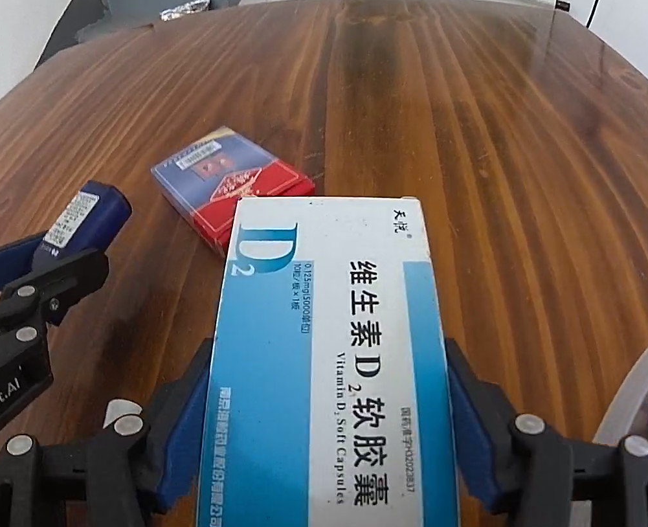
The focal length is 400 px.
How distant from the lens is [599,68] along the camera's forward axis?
0.33 m

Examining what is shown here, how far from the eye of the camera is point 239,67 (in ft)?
1.18

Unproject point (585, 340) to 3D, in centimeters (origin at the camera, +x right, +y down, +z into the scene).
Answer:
(11.6, 3.6, 14.7)

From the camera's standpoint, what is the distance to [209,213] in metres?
0.19

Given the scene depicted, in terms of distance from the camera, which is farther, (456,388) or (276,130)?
(276,130)

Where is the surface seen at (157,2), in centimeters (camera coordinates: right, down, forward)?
(-69.3, -106.6, 127.9)

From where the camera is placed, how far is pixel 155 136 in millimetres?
286

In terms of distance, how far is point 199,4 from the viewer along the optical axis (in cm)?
113.9

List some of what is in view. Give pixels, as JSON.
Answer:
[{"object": "white tube", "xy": [108, 417]}]

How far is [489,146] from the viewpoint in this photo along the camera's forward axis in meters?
0.24

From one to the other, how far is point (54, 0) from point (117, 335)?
193.7 centimetres

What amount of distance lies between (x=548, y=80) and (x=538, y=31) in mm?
179

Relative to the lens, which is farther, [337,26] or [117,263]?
[337,26]

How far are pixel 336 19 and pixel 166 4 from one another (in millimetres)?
1278

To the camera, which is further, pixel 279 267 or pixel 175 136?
pixel 175 136

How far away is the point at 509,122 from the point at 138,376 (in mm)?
284

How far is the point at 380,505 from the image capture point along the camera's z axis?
3.15 inches

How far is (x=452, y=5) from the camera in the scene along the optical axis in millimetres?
472
